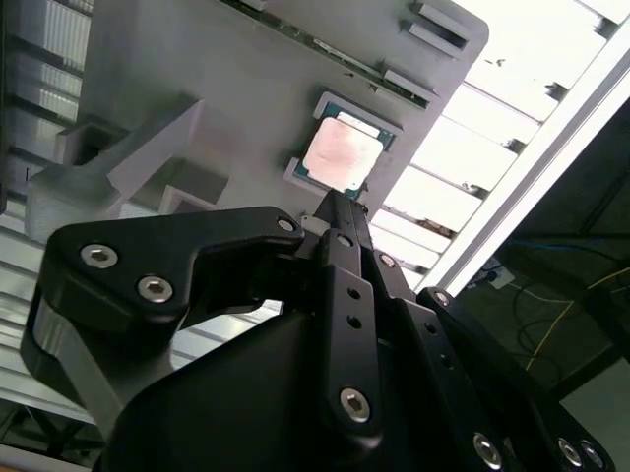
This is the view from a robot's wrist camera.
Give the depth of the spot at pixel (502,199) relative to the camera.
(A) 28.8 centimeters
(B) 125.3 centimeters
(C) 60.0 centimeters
A
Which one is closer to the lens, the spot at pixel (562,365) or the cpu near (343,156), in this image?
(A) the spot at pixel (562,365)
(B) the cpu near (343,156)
B
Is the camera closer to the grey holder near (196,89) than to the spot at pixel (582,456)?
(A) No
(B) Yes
A
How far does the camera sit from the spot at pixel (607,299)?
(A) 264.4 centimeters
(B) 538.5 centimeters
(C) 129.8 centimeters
C
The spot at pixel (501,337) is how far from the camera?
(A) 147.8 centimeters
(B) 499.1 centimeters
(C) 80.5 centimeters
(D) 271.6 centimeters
A
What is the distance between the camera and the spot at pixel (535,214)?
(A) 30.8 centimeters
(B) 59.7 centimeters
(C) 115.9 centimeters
C
